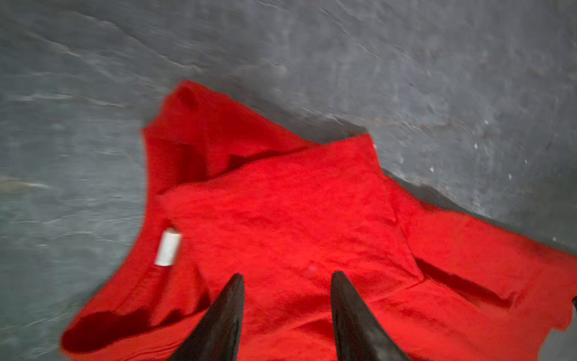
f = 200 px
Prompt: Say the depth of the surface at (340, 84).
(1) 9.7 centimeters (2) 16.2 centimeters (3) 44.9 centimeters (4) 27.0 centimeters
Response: 2

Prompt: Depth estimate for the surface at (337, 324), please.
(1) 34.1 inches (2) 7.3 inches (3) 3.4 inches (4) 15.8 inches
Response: 3

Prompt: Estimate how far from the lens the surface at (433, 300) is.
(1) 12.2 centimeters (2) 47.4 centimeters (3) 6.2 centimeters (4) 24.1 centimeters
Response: 4

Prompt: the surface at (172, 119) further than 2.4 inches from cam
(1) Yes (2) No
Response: 1

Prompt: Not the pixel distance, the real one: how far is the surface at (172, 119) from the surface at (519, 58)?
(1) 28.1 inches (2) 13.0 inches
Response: 2

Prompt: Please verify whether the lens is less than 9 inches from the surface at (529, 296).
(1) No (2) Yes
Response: 1

